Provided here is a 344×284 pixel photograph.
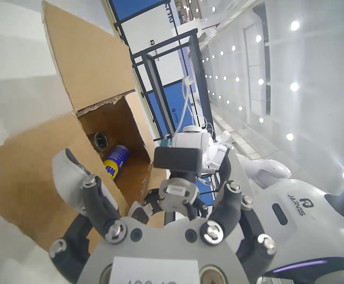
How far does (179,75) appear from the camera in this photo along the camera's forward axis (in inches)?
108.01

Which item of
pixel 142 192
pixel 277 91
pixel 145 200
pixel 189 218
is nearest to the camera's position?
pixel 189 218

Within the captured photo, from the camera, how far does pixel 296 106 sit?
11.688 ft

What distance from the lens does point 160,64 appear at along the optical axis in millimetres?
2682

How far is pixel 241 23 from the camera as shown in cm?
387.3

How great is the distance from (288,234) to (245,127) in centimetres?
637.1

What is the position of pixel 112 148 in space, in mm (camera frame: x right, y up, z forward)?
(-168, -15, 418)

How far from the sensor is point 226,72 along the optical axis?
17.697 ft

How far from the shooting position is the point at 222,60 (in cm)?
531.9

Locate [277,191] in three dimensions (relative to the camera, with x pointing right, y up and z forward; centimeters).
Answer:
(37.7, -15.7, 41.0)

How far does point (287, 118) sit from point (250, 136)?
1560 millimetres

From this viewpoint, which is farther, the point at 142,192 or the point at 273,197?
the point at 273,197

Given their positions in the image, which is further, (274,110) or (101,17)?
(274,110)

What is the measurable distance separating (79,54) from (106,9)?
3.386m

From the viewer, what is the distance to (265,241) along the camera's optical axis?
0.061 metres

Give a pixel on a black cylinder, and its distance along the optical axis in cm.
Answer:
(99, 140), 38.2 cm

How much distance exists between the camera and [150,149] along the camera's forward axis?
1.417 ft
